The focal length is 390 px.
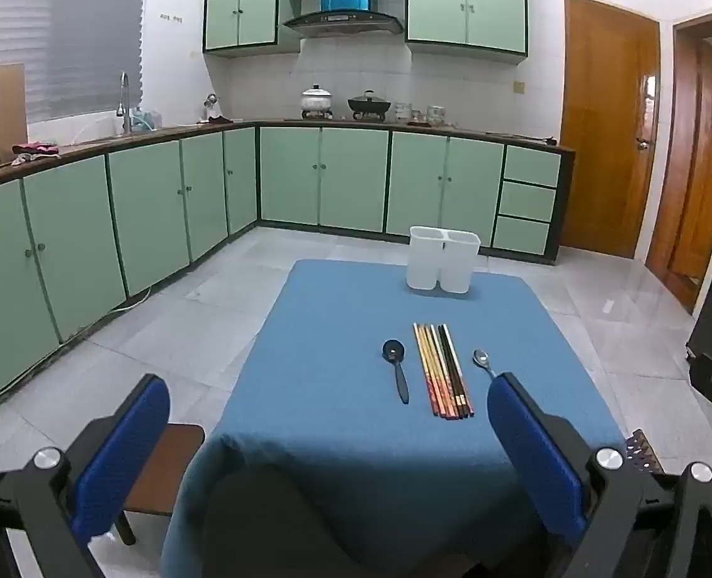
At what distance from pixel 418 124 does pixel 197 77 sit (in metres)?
1.685

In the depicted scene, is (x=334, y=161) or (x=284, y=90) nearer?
(x=334, y=161)

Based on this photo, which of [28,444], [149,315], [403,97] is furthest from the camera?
[403,97]

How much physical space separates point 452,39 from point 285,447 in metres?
2.431

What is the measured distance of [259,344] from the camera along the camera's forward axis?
2.056ft

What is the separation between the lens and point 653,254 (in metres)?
2.492

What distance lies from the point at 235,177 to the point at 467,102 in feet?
5.720

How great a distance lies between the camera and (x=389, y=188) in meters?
2.439

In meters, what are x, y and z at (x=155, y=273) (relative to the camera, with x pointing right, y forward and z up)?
(-0.986, 1.732, 0.068)

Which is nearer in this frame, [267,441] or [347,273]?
[267,441]

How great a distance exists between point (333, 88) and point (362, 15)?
0.753 meters

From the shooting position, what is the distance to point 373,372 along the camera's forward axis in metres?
0.584

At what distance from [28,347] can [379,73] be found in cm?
279.1

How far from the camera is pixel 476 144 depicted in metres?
2.177

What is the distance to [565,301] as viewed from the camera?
192.7cm

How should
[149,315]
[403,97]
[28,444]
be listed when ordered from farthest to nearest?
[403,97], [149,315], [28,444]

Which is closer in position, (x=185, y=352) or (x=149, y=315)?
(x=185, y=352)

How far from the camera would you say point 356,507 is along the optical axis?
46.2 centimetres

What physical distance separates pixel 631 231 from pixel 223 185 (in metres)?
3.134

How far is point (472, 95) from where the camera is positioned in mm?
2508

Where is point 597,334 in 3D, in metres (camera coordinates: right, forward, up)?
(1.189, 1.625, -0.235)

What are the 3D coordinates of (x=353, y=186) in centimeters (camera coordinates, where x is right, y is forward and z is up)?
(-1.2, 249.3, 67.5)

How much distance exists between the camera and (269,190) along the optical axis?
265.1 centimetres
